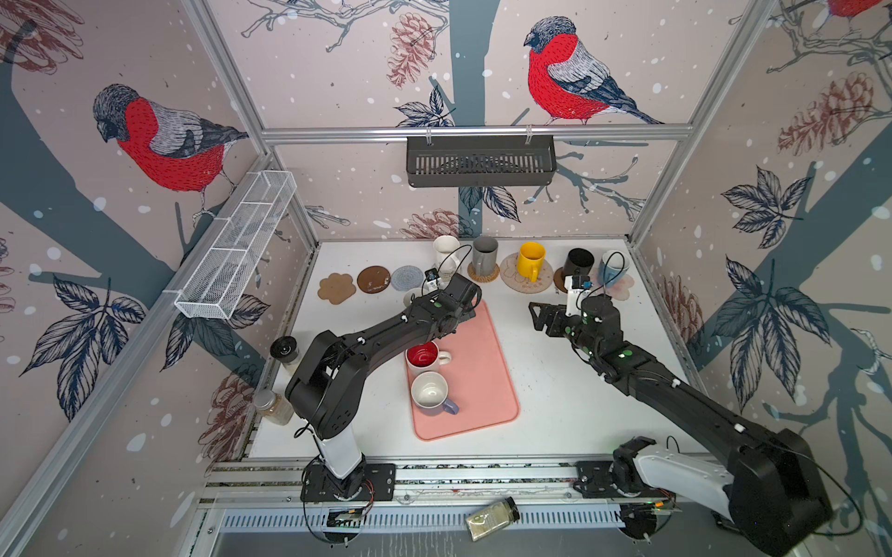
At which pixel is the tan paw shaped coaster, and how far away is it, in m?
(336, 288), 1.103 m
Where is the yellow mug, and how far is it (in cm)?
(530, 261), 105.8 cm
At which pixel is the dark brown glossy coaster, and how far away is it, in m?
(376, 279), 1.112 m
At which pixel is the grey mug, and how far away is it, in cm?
(485, 248), 107.7 cm
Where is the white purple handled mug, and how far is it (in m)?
(429, 391), 0.865 m
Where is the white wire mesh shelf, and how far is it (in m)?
(220, 277), 0.729 m
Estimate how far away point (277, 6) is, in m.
0.74
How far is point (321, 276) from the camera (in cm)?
112.8
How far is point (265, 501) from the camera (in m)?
0.74
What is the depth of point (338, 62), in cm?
82.2
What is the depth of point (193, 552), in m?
0.68
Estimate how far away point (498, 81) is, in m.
0.88
